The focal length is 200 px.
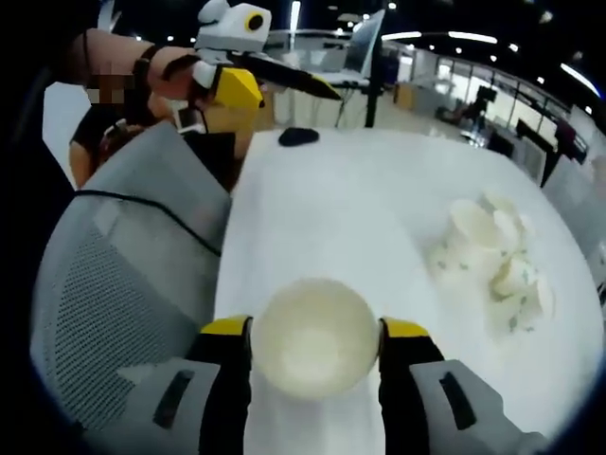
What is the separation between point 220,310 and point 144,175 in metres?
0.17

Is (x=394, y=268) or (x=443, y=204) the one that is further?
(x=443, y=204)

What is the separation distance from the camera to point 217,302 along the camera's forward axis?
18.7 cm

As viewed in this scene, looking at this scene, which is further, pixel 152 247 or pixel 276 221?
pixel 276 221

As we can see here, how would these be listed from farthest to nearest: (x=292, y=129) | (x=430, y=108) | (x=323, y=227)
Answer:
(x=430, y=108) → (x=292, y=129) → (x=323, y=227)

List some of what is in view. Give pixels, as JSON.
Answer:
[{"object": "grey mesh chair", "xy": [123, 275]}]

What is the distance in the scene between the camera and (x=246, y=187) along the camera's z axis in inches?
12.69

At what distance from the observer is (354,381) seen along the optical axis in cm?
8.0

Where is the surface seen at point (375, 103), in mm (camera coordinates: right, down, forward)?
(228, -463, 603)

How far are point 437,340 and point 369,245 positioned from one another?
0.14 meters

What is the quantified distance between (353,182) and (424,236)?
150mm

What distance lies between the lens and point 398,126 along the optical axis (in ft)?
9.82

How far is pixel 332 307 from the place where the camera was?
0.11 meters

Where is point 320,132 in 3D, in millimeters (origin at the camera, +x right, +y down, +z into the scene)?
(21, -269, 503)

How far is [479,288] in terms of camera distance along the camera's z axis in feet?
0.62

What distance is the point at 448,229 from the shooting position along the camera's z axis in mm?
178

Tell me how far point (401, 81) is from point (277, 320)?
232.86 inches

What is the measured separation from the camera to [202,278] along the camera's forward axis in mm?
218
